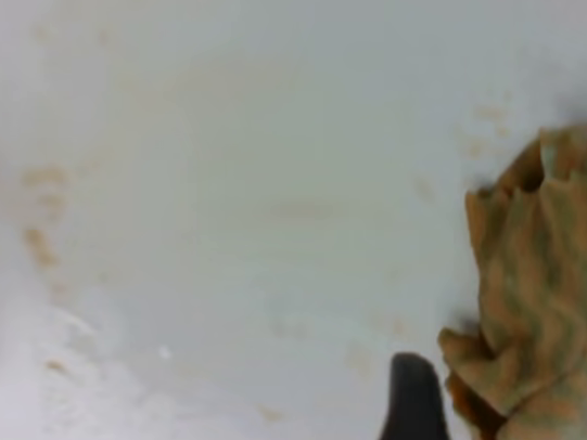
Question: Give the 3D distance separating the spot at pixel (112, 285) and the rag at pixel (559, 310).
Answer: Looks like 18.0 cm.

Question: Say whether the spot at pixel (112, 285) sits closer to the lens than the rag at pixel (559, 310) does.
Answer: no

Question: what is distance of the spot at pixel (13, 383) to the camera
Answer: It's 30.3 cm away.

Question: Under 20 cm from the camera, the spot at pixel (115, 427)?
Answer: no

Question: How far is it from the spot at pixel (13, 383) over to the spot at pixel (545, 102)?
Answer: Somewhere around 25.4 cm.

